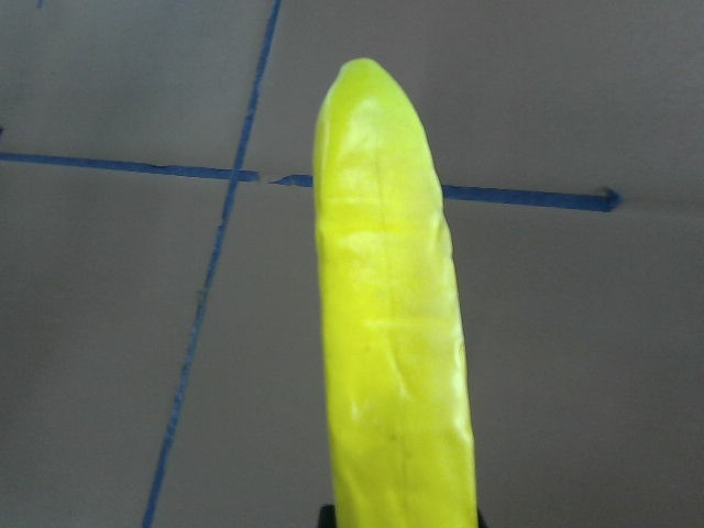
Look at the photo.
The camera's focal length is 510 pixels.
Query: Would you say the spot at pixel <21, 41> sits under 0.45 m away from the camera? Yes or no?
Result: No.
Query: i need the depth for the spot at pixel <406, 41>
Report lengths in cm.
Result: 40.9
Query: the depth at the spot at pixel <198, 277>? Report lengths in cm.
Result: 45.2
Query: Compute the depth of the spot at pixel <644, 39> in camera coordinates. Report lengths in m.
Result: 0.331
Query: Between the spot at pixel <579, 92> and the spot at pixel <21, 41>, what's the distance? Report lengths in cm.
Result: 70.3
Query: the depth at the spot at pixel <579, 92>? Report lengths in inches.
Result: 13.4
